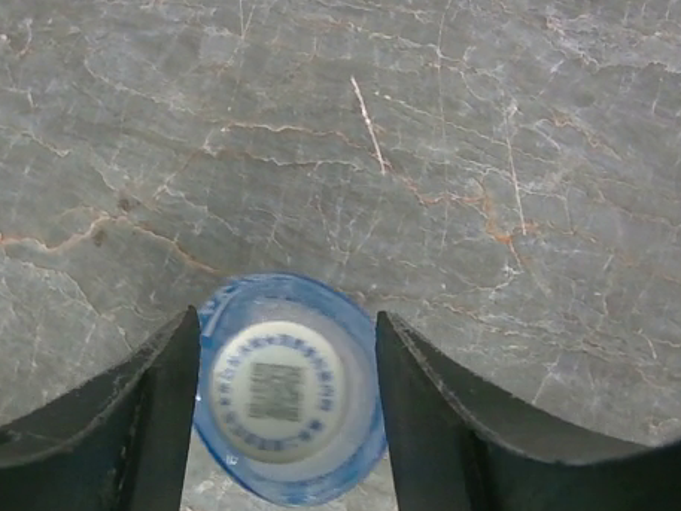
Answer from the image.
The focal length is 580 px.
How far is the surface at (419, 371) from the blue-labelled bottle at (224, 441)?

2.8 inches

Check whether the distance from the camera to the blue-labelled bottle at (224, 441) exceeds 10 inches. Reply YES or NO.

NO

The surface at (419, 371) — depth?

4.2 inches

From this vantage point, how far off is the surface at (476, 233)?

13.7 inches

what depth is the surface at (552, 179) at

14.0 inches

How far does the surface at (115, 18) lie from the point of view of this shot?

14.6 inches

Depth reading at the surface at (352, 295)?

13.3 inches

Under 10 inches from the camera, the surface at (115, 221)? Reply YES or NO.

NO

